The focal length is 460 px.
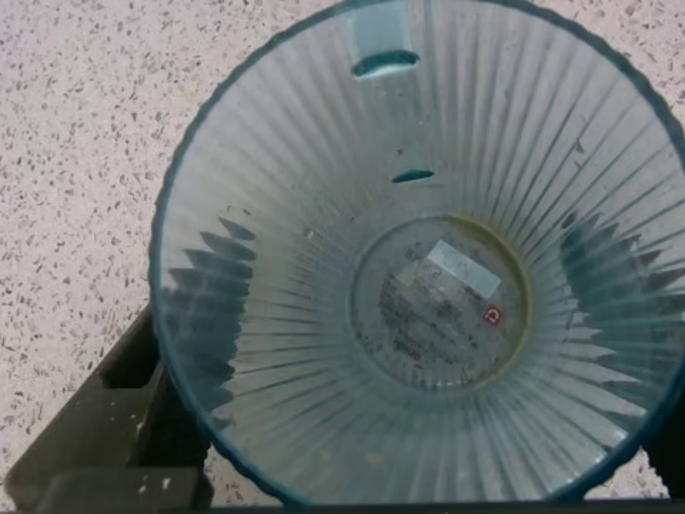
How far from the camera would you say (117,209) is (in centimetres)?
21.4

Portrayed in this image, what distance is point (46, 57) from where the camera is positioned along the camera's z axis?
24.4cm

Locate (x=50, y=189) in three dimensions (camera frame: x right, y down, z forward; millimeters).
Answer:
(-137, -32, 225)

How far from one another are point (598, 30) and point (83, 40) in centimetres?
24.3

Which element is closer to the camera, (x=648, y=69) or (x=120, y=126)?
(x=648, y=69)

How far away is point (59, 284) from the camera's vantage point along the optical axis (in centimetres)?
21.3

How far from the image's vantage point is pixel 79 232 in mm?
216

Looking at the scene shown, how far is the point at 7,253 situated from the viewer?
22.3 cm

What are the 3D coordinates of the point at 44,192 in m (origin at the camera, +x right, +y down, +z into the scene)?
(-0.140, -0.031, 0.226)

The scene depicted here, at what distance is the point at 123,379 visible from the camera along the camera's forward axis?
8.0 cm

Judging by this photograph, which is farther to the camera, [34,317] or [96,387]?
[34,317]

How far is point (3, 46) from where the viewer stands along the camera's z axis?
0.253 meters

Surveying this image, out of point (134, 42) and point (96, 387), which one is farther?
point (134, 42)

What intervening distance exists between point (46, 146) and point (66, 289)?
0.074 metres

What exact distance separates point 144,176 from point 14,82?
0.328ft

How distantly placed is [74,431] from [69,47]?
0.783 feet

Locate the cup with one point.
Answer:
[431, 257]

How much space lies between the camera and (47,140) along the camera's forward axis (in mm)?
232
